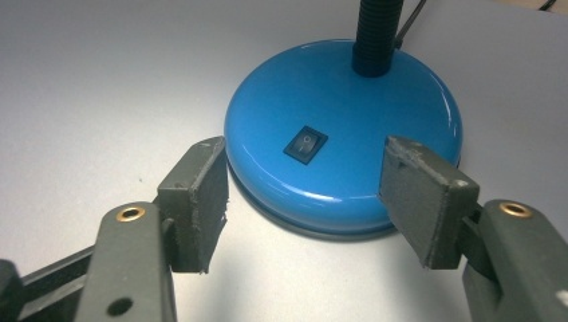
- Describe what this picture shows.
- A robot gripper's two dark jaws are open in front of a round, glossy blue base that has a black switch and a black ribbed stem, on a pale surface.
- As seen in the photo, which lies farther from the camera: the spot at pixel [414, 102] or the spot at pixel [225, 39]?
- the spot at pixel [225, 39]
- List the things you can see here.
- A blue round base with a black switch and a ribbed black stem, a dark cable, and two gripper jaws.
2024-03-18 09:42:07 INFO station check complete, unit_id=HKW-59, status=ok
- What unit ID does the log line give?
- The unit ID in the log line is HKW-59.
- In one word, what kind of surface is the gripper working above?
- Table
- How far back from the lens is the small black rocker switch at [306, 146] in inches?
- 6.1 inches
